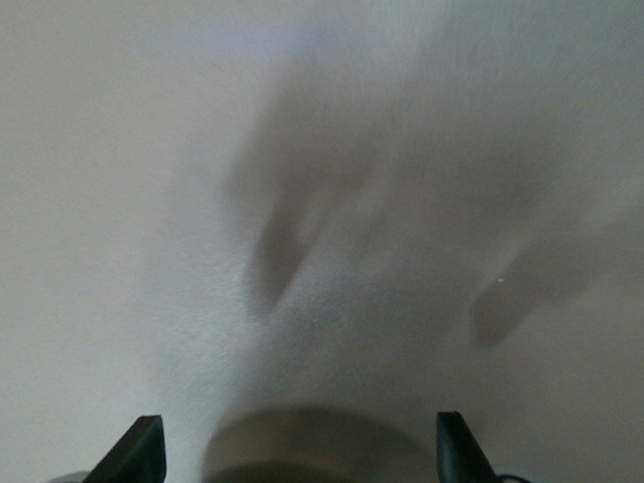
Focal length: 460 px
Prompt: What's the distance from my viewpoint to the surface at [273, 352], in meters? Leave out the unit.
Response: 0.194

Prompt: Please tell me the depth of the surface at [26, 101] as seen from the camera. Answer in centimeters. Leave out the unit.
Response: 17.1

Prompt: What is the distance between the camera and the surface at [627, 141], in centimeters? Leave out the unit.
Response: 14.2

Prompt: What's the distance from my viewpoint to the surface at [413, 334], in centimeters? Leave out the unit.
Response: 18.0

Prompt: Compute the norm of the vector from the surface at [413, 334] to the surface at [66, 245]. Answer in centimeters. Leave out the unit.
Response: 14.5

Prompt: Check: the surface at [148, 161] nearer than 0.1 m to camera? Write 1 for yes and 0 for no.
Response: 0

